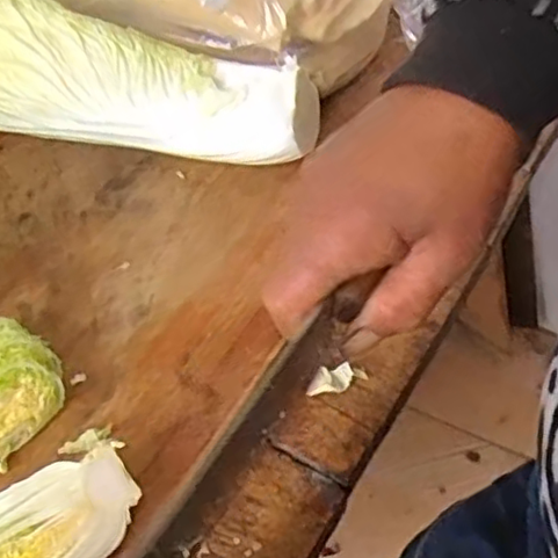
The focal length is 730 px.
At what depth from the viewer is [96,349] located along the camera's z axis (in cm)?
42.7

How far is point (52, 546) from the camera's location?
0.33 m

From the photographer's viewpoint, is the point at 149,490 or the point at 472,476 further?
the point at 472,476

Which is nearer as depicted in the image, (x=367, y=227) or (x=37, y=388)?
(x=367, y=227)

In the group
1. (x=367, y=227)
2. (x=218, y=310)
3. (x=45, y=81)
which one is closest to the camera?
(x=367, y=227)

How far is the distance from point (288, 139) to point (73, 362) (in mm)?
203

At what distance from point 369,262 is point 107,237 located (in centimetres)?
26.0

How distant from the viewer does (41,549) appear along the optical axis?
32.8 centimetres

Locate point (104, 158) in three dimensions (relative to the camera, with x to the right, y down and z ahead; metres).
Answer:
(-0.131, -0.091, 0.536)

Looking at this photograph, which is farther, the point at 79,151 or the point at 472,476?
the point at 472,476

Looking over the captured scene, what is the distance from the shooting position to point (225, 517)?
37.8 centimetres

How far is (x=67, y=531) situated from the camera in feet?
1.10

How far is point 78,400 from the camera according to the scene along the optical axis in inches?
15.93

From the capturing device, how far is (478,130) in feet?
0.91

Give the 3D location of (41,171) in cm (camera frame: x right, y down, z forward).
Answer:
(-18.1, -8.2, 53.7)

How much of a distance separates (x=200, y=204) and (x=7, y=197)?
14.4cm

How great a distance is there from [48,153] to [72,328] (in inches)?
7.06

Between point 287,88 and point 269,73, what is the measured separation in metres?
0.02

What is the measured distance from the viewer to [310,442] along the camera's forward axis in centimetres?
40.2

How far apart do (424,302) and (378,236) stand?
0.04 metres

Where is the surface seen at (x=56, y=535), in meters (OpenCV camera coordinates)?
(-0.102, 0.117, 0.331)

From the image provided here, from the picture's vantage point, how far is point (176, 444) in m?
0.38

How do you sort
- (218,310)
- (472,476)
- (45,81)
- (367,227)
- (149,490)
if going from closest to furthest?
(367,227), (149,490), (218,310), (45,81), (472,476)
